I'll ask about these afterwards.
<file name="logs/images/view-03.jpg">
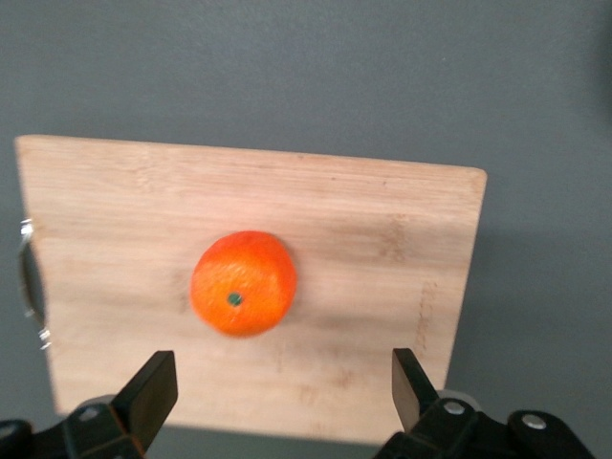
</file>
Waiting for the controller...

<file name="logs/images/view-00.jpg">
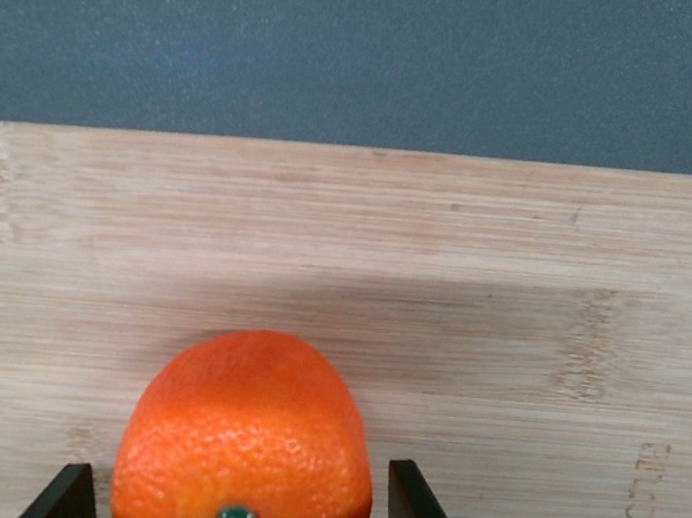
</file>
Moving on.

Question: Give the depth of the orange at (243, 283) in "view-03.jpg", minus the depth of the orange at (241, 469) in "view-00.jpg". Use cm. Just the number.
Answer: 11.1

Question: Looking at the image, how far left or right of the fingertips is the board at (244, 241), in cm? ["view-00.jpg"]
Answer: right by 0.1

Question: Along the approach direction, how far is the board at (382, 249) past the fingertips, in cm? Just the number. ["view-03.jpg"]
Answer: 10.8

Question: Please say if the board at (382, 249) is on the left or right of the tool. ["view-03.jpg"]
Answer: right

